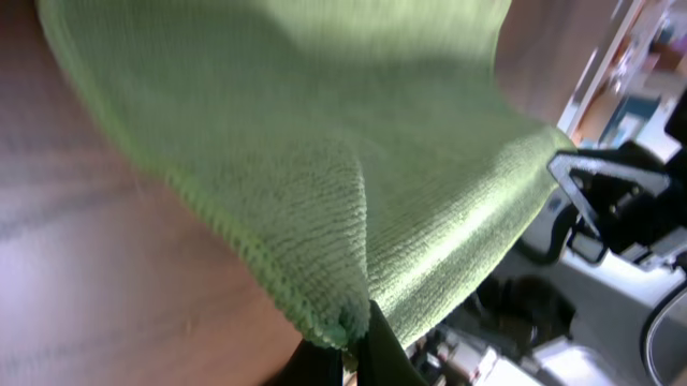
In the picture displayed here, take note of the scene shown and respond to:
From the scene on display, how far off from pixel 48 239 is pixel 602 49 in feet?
3.943

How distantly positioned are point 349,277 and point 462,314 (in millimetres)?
416

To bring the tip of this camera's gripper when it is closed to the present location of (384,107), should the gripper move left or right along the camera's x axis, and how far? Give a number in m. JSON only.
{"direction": "right", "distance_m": 0.022}

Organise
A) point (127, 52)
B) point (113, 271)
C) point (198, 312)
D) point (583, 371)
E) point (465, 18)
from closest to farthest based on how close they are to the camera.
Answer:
point (127, 52) < point (113, 271) < point (198, 312) < point (465, 18) < point (583, 371)

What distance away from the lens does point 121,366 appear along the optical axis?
0.156 meters

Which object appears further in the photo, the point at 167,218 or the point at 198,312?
the point at 198,312

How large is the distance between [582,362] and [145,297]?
452 mm

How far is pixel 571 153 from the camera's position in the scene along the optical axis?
0.270m

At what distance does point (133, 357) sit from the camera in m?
0.159

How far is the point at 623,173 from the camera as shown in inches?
10.33

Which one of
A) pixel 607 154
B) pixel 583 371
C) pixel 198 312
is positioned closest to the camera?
pixel 198 312

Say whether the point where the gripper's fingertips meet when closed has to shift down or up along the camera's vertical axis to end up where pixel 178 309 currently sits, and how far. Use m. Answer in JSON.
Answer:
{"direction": "down", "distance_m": 0.022}

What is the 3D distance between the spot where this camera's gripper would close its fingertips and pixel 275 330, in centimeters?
17.4

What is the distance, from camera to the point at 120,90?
0.099 meters

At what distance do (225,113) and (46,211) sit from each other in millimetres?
62

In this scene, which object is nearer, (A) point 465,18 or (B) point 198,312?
(B) point 198,312

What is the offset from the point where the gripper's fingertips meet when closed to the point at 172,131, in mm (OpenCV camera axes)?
(-52, -53, 10)

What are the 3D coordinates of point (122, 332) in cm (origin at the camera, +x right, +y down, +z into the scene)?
(-9.6, 6.0, 14.8)

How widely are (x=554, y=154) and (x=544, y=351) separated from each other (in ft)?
0.859

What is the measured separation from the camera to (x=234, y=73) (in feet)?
0.411

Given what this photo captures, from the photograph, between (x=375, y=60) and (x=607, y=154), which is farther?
(x=607, y=154)

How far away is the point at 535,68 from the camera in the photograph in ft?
1.532

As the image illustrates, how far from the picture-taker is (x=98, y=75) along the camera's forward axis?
0.095m

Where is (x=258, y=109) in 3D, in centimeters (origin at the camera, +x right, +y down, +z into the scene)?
(-3.3, -3.1, 12.9)

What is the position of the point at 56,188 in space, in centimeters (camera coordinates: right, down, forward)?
(-8.8, -0.2, 10.5)

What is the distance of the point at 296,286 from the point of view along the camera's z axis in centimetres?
7.7

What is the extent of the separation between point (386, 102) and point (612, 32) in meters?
1.056
